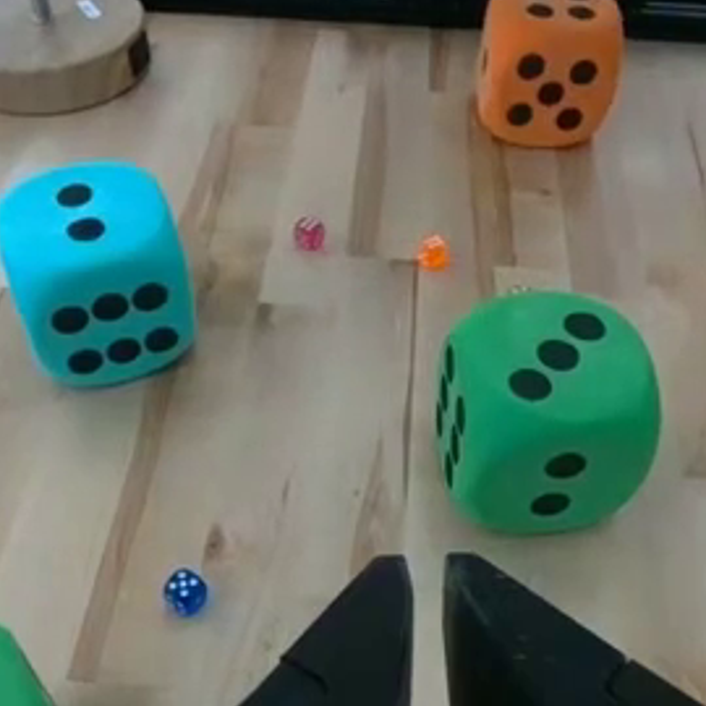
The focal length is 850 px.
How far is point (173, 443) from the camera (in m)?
0.41
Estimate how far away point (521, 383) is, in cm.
33.2
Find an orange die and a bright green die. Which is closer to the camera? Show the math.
Orange die: pixel (550, 58), depth ~ 51.6 cm
Bright green die: pixel (545, 367), depth ~ 33.7 cm
Comparison: 33.7 < 51.6
Closer to the camera: bright green die
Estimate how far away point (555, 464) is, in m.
0.34
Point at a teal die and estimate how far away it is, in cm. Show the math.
Position in the image: (87, 228)
Edges: (65, 169), (129, 376)
Span in the image = sqrt((129 - 65)**2 + (376 - 169)**2) = 217 px
Physical span ~ 10.4 cm
Distance = focal length * physical span / span in the image = 850 * 10.4 / 217 = 40.7 cm
